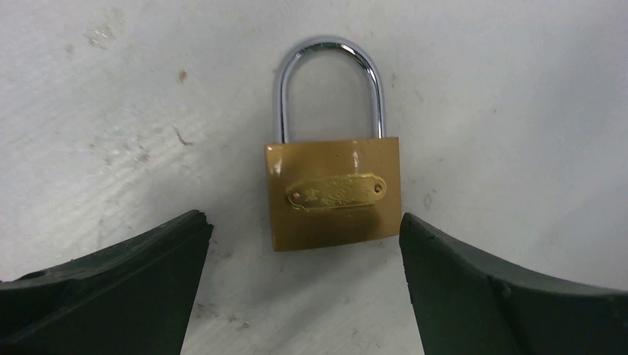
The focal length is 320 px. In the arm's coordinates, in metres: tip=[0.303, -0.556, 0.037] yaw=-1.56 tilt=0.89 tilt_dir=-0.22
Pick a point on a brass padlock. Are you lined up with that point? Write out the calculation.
Brass padlock: at (334, 184)
Going straight down, the gripper lands at: (301, 217)
Error right in the image ≈ 0.015 m
Error up in the image ≈ 0.016 m
Image right, in the arm's axes = (cos(yaw), sin(yaw)) = (cos(-1.56), sin(-1.56)) = (0.011, -1.000)
Image up, in the arm's axes = (-sin(yaw), cos(yaw)) = (1.000, 0.011)
Move = error right × image right + error up × image up = 0.015 × (0.011, -1.000) + 0.016 × (1.000, 0.011) = (0.016, -0.015) m
Target = tip + move = (0.303, -0.556) + (0.016, -0.015) = (0.319, -0.571) m
Distance to move = √(0.016² + (-0.015)²) = 0.022 m
Lined up (within 0.02 m)? 0.022 ≥ 0.02, so no
